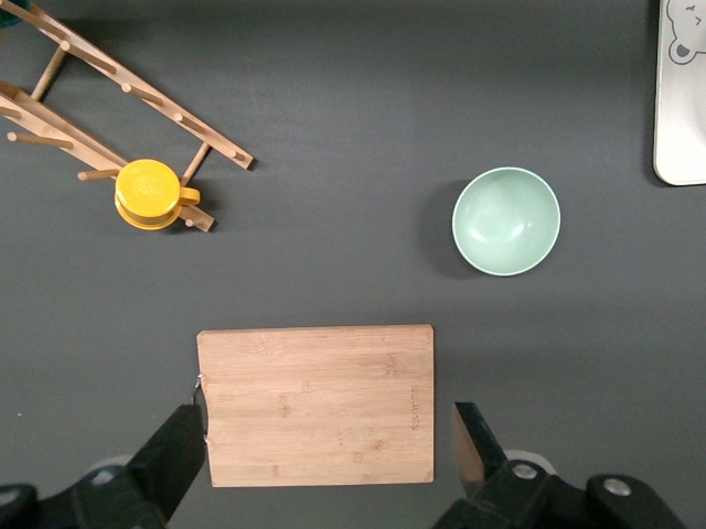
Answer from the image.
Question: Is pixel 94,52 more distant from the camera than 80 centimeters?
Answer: no

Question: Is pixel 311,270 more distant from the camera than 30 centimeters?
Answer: yes

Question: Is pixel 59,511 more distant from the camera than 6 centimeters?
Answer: yes

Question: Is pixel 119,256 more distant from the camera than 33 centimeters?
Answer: yes

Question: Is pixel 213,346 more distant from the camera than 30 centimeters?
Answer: yes

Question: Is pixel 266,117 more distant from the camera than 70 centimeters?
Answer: no

